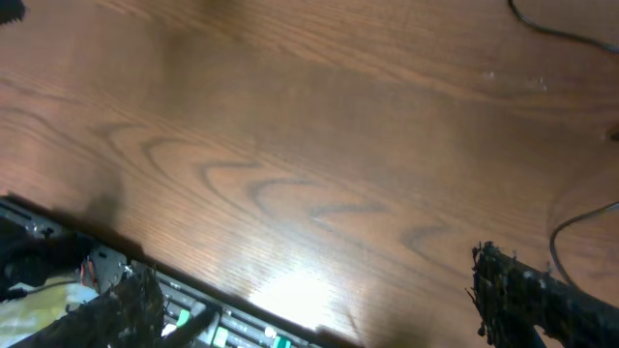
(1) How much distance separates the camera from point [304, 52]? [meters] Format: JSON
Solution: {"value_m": 0.493}
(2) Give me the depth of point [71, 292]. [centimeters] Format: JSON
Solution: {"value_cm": 47.5}
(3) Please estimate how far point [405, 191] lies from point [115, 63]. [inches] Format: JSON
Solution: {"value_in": 21.4}
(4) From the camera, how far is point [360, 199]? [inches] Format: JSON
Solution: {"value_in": 17.8}
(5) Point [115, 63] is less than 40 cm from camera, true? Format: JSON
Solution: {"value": false}
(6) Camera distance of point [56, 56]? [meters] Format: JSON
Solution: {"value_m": 0.586}
